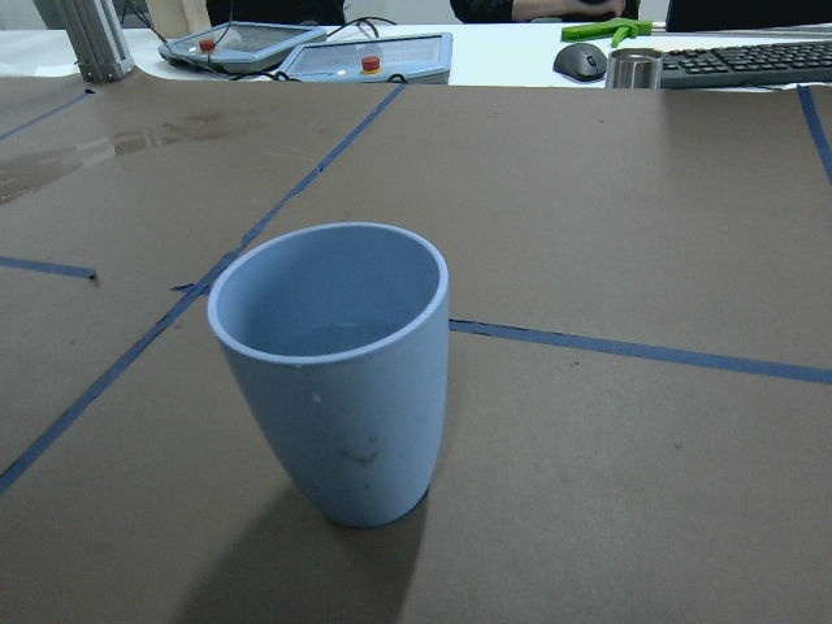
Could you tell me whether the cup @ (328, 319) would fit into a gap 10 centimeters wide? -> Yes
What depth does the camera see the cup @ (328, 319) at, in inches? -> Estimated at 9.7 inches.
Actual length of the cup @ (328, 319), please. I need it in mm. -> I'd guess 114 millimeters.
